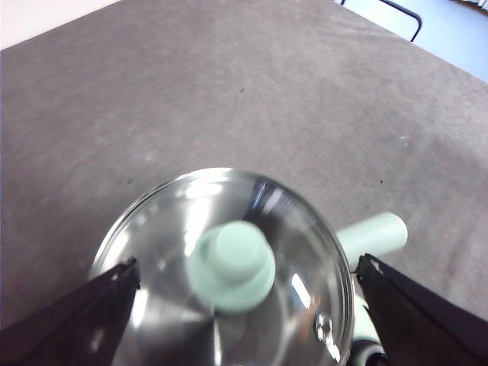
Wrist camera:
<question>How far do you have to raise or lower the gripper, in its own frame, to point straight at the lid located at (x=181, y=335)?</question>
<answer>69 millimetres down</answer>
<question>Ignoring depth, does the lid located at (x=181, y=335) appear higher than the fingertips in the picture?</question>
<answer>no</answer>
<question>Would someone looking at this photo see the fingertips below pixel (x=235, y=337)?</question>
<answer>no</answer>
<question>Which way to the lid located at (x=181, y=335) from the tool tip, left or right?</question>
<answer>left</answer>
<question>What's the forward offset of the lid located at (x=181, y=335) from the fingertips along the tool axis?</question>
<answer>about 39 millimetres</answer>
